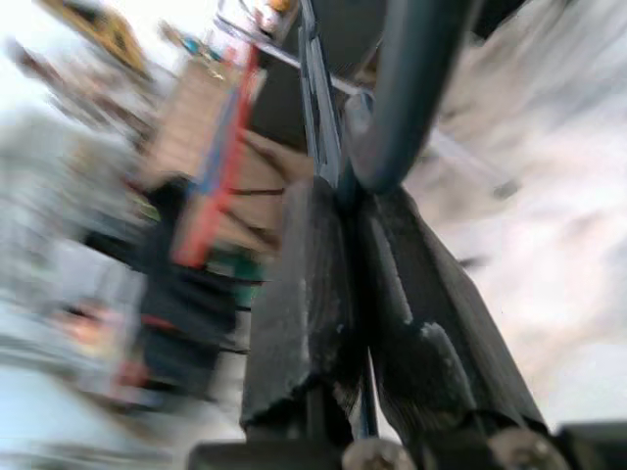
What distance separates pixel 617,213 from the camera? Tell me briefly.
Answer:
The depth of pixel 617,213 is 81.6 cm.
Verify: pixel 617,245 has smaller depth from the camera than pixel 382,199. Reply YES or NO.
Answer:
NO
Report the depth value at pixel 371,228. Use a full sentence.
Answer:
From where the picture was taken, pixel 371,228 is about 6.8 cm away.
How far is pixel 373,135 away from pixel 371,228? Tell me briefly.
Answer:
distance from pixel 373,135 to pixel 371,228 is roughly 1.6 cm
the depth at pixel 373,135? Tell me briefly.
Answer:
By my estimate, pixel 373,135 is 6.8 cm from the camera.
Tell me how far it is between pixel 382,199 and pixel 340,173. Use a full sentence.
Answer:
Taking depth into account, pixel 382,199 and pixel 340,173 are 1.1 cm apart.
